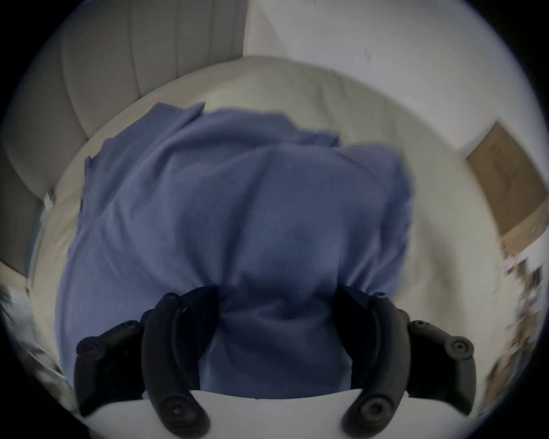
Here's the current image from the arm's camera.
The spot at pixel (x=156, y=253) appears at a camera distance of 14 cm.
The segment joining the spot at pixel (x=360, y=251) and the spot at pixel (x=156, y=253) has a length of 20 cm.
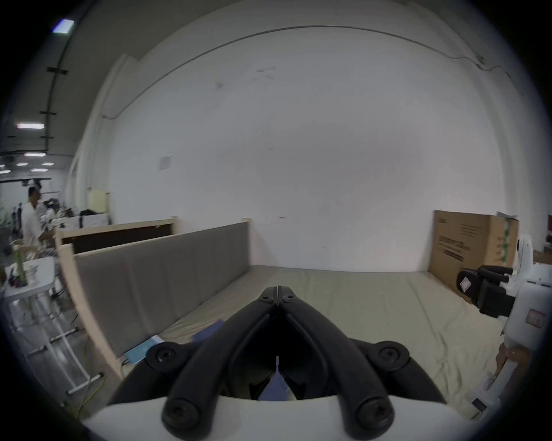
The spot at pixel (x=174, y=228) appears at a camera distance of 147 cm.
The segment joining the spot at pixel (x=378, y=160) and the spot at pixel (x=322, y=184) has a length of 48 cm.
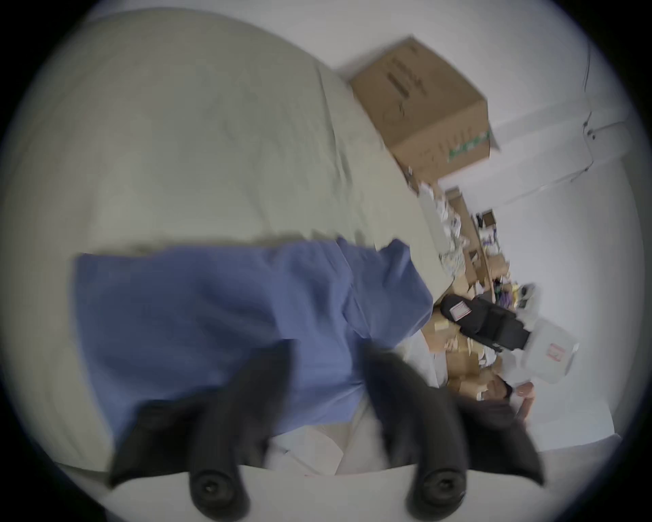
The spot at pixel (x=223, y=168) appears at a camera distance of 16 cm.
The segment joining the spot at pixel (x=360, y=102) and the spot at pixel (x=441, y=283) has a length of 92 cm.
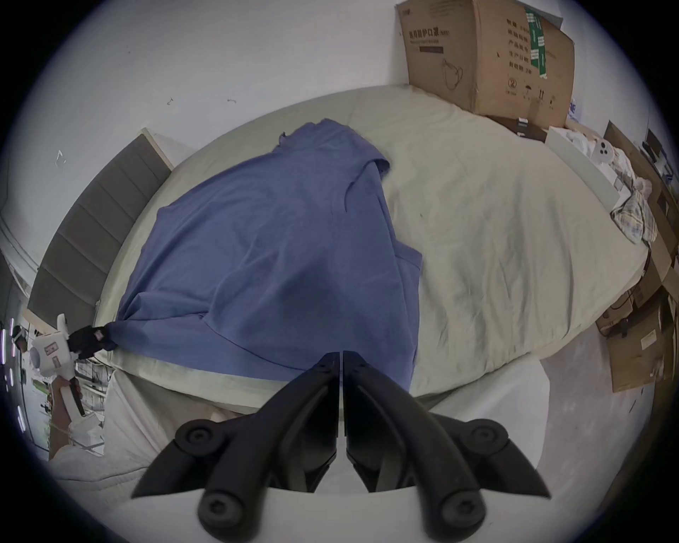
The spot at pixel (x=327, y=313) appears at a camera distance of 19 cm.
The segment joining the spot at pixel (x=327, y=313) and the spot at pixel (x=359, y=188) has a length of 17 cm.
